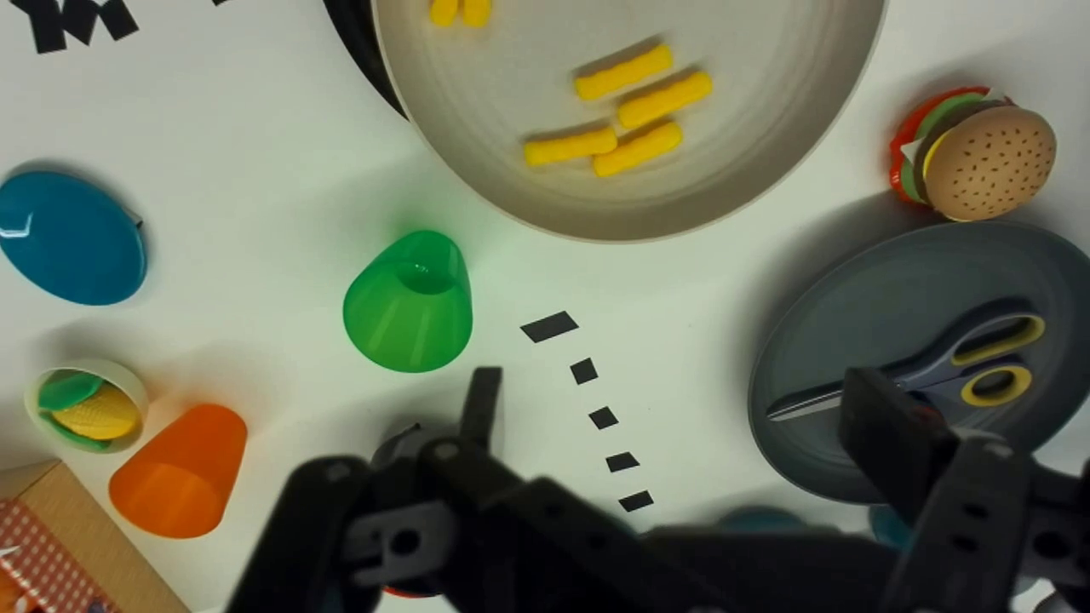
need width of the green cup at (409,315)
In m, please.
approx. 0.089 m
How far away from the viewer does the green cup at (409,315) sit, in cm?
approx. 38.5 cm
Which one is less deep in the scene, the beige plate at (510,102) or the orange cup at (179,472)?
the beige plate
